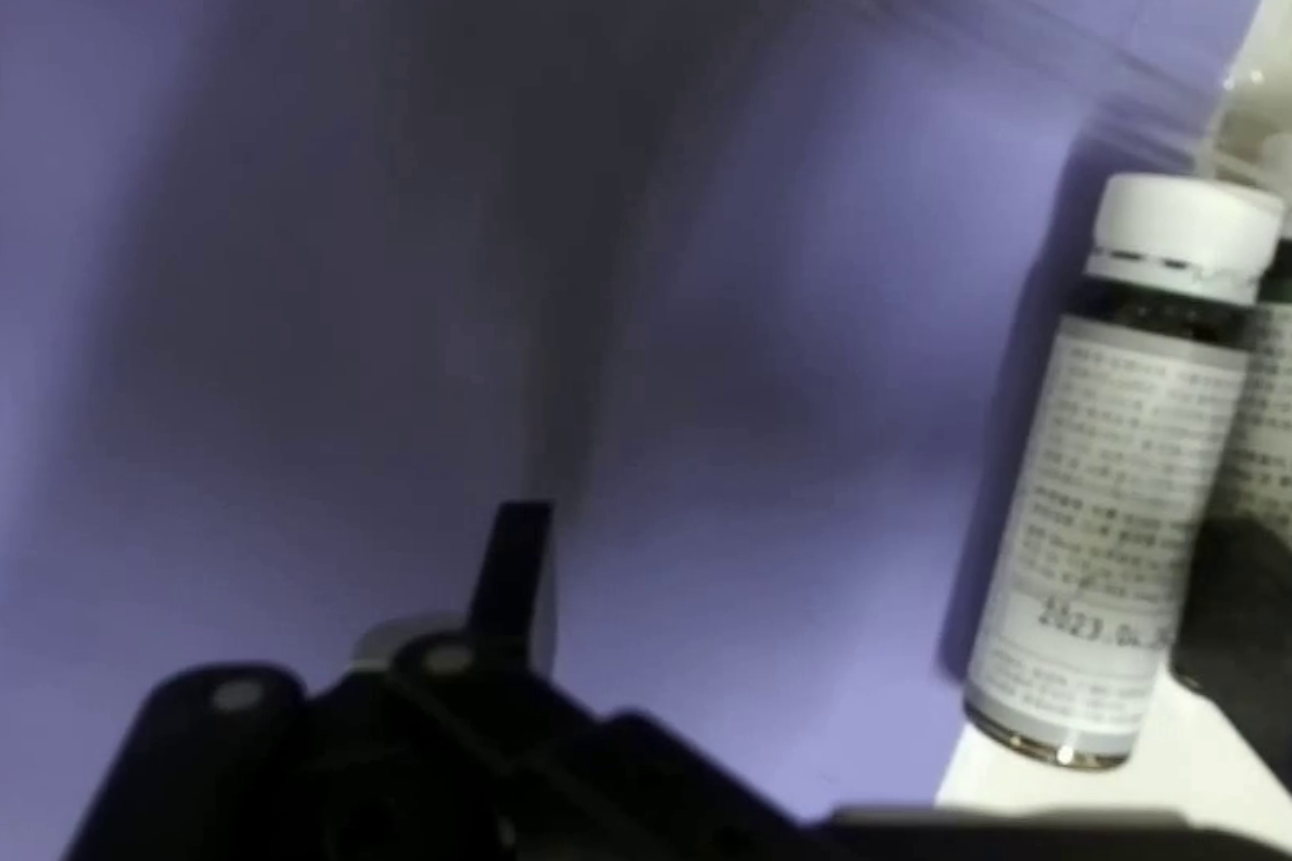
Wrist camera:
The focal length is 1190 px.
Q1. Please tell me the depth of the white-capped bottle as seen from the camera. A rough figure will do.
A1. ~16 cm

Q2. Give me the longest visible dimension of the white-capped bottle. A rough figure will do.
A2. ~8 cm

